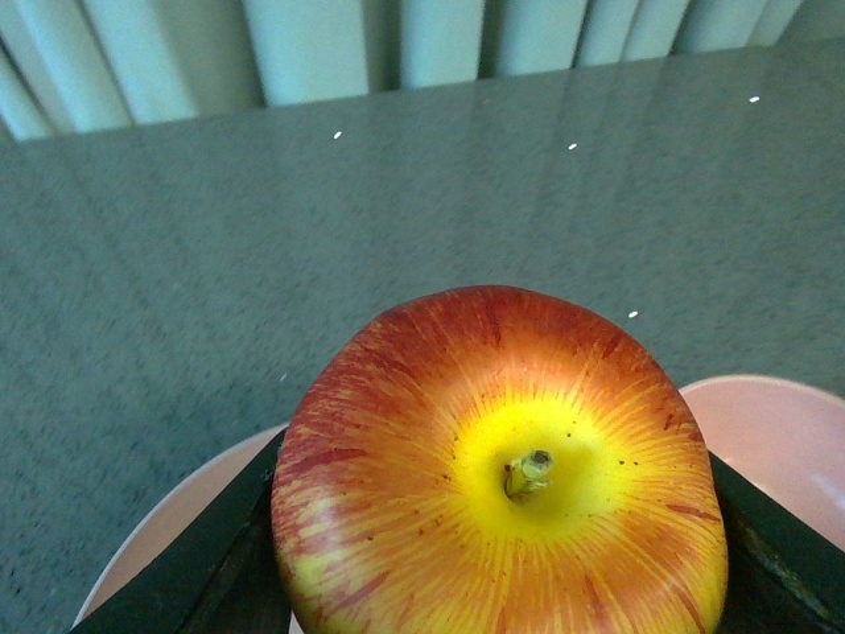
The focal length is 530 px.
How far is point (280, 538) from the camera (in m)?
0.07
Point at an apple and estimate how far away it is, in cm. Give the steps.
Position in the image: (494, 465)
Opposite edges: (279, 460), (708, 460)
Span in pixels = 708 - 279 = 429 px
Real span ~ 6.1 cm
Distance = focal length * real span / span in pixels = 530 * 6.1 / 429 = 7.5 cm
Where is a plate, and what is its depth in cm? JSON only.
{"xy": [775, 428], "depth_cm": 22.9}
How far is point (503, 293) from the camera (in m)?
0.09
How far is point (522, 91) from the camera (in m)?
0.50
